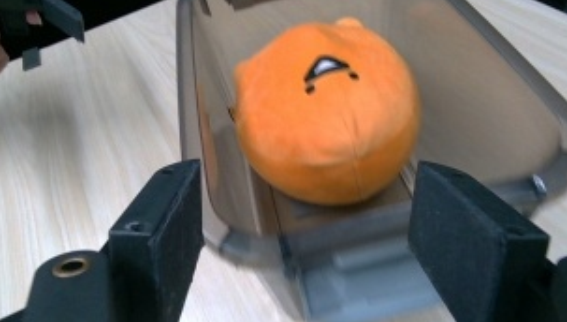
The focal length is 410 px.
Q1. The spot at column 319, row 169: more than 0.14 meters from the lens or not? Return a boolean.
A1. true

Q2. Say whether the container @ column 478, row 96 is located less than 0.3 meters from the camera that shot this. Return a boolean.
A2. true

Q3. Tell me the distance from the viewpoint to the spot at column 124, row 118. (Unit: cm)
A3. 40.4 centimeters.

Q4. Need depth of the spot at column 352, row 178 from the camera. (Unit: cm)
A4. It's 23.9 centimeters away.

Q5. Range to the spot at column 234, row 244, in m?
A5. 0.147 meters or so.

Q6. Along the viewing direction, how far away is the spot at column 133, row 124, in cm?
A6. 39.6 centimeters, roughly.

